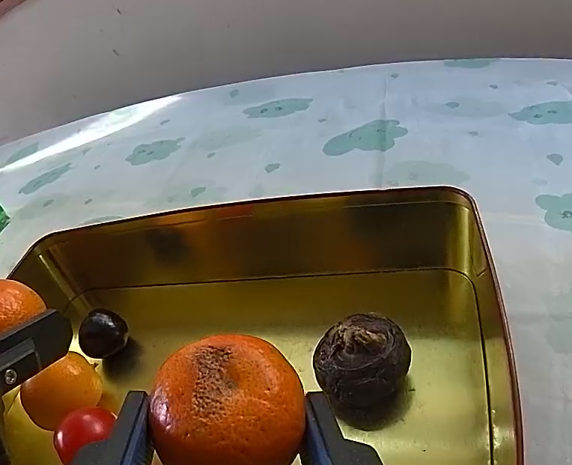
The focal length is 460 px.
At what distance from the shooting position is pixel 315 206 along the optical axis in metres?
0.206

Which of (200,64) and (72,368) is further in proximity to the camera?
(200,64)

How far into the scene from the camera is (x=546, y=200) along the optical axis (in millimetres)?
240

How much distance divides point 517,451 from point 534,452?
0.188 feet

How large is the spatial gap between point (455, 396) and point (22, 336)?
0.527 ft

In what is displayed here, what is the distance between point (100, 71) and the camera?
69.3 cm

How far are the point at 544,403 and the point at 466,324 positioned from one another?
5.1cm

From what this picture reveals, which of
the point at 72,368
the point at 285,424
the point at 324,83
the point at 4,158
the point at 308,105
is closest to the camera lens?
the point at 285,424

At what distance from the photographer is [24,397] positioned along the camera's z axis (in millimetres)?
176

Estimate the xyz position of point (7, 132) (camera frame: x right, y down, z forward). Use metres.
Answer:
(-0.588, -0.233, 0.847)

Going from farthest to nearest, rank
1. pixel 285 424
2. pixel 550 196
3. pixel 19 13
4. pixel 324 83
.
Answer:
1. pixel 19 13
2. pixel 324 83
3. pixel 550 196
4. pixel 285 424

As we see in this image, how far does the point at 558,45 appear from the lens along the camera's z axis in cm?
46.1

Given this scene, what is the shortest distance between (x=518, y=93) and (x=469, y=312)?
255mm

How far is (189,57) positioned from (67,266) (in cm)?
47.7

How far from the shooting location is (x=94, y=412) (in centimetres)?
16.4

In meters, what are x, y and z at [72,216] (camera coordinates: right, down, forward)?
(-0.184, -0.018, 0.370)

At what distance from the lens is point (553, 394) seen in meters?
0.151

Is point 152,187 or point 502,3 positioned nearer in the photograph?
point 152,187

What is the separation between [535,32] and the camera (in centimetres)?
46.4

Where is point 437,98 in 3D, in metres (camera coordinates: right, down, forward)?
(0.132, -0.117, 0.373)

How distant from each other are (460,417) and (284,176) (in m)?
0.213

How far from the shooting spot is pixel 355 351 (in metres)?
0.163

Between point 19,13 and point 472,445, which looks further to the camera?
point 19,13
